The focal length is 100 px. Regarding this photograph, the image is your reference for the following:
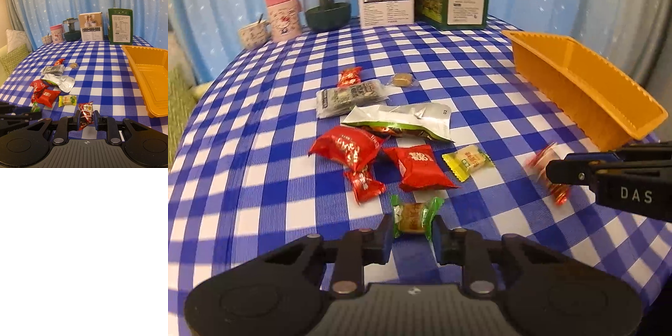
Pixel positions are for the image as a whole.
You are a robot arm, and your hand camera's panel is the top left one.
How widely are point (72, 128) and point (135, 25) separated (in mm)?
848

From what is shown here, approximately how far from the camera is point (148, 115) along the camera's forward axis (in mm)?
166

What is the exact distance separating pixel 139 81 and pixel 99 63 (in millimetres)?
202

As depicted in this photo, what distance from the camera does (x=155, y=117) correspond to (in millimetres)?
158

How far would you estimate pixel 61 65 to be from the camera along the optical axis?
1.113 ft

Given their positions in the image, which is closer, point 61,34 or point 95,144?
point 95,144

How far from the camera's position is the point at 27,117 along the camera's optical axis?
15.4 cm

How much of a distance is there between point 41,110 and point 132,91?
0.239 meters

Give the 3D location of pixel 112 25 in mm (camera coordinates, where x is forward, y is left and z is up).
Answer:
(407, -139, 297)

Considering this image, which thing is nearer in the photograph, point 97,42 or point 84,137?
point 84,137

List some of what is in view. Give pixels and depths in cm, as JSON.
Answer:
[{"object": "silver pouch", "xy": [61, 82], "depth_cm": 26.8}, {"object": "pink tin", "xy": [57, 33], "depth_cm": 61.6}, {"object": "dark packet", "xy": [53, 69], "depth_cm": 32.6}, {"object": "yellow snack", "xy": [67, 101], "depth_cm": 22.4}, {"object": "red-brown candy packet", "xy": [86, 114], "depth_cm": 13.5}, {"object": "orange tray", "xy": [164, 82], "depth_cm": 22.6}]

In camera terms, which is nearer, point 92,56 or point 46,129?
point 46,129

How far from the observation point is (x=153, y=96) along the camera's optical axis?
0.200 m

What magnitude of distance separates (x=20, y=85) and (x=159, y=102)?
463mm

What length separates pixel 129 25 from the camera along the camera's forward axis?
38.7 cm

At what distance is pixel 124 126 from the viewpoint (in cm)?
7.7

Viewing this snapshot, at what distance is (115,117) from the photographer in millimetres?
183

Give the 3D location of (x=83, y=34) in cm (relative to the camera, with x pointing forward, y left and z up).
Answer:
(55.0, 0.3, 31.2)
